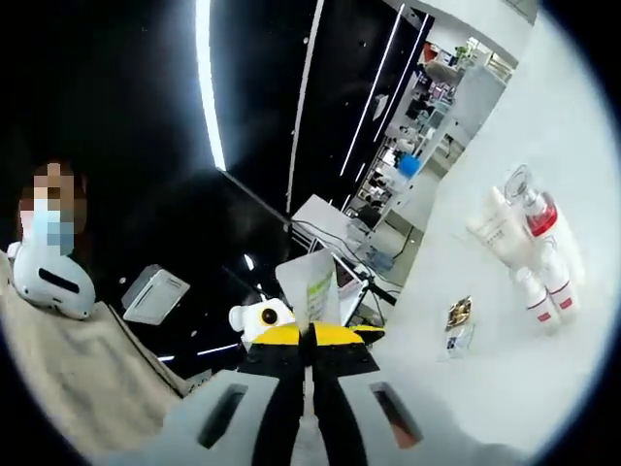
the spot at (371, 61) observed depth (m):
2.964
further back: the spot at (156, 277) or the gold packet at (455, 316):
spot at (156, 277)
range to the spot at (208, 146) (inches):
74.9
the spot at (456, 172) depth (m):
0.778
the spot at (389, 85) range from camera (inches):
161.7
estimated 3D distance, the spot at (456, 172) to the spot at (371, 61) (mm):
3927
